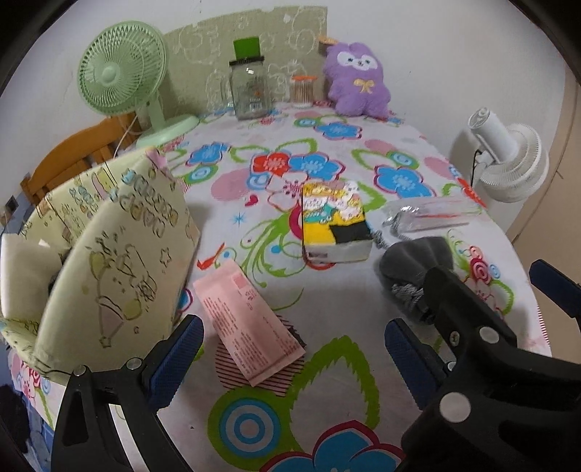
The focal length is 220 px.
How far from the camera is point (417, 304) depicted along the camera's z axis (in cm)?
12.0

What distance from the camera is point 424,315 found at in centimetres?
11.9

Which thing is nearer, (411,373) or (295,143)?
(411,373)

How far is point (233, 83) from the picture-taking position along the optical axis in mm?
338

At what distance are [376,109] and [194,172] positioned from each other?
0.375 m

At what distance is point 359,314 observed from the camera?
14.4 cm

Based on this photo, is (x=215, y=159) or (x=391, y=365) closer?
(x=391, y=365)

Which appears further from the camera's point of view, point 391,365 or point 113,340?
point 391,365

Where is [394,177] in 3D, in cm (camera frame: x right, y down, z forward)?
(12.4, -9.2, 24.1)

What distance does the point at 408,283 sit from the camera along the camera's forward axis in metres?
0.127

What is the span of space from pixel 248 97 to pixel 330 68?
193 mm

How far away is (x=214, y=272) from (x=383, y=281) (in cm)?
13.0

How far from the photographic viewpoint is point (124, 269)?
3.66 inches

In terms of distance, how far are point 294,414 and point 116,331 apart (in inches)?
4.26

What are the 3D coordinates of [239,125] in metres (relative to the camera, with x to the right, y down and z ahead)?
(-0.108, -0.259, 0.389)

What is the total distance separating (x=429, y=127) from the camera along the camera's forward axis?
0.515 m

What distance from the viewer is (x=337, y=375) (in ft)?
0.393

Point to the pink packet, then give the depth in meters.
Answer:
[247, 327], 0.134 meters
